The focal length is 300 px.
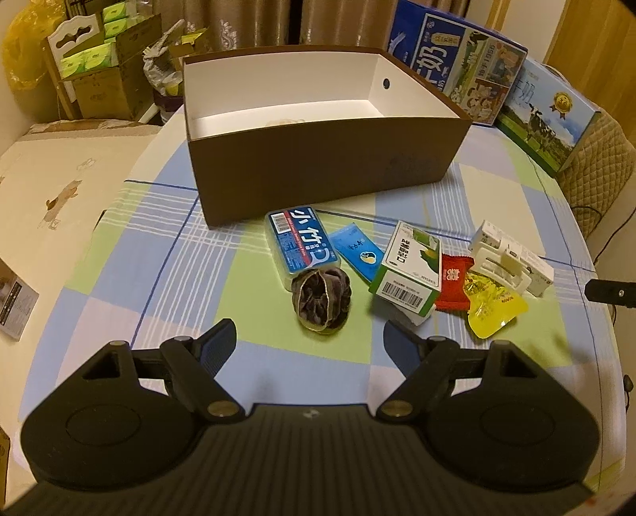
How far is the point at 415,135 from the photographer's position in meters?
0.30

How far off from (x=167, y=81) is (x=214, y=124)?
71.0 centimetres

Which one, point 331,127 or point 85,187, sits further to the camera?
point 85,187

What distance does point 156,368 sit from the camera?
8.4cm

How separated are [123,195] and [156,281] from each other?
0.15 m

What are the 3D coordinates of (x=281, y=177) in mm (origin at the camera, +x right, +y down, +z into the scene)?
(-30, -76, 293)

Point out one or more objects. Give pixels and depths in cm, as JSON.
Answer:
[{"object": "brown open box", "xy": [318, 163], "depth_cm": 29.4}, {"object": "blue floss case", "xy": [302, 246], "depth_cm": 28.1}, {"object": "yellow packet", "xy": [495, 308], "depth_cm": 26.5}, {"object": "red packet", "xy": [453, 288], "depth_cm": 27.8}, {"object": "blue sachet", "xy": [356, 252], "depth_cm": 31.6}, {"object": "dark scrunchie", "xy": [321, 304], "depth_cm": 23.1}]

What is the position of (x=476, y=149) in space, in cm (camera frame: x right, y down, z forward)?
(31.7, -19.7, 48.3)

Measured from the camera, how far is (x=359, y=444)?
49 millimetres

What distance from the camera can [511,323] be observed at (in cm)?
28.5

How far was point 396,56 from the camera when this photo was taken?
429mm

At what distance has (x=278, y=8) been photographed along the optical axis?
1065 mm

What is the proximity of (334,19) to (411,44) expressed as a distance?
1.11 m

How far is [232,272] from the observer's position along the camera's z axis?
28.9cm

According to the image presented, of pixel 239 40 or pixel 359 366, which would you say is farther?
pixel 239 40

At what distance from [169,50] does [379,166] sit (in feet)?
3.29

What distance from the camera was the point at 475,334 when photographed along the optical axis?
0.27m

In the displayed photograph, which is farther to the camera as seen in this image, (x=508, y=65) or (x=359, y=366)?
(x=508, y=65)
